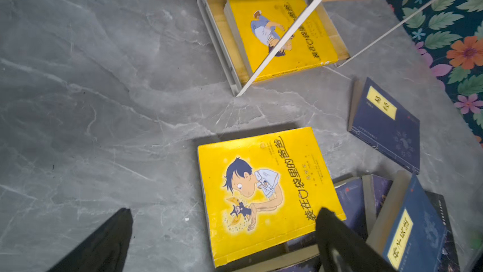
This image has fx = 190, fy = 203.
- Which should be considered farther from the gripper's fingertips, the cartoon boy at column 243, row 180 or the navy book at column 406, row 238?
A. the cartoon boy
B. the navy book
- B
- Going by the photo, to move the navy book at column 406, row 238 to where the yellow book at column 267, row 184 is, would you go right or left?
A. right
B. left
- B
- Does the navy book at column 406, row 238 need to move down or up in the image so that it reaches the yellow book at column 267, row 184?
A. up
B. down
- A
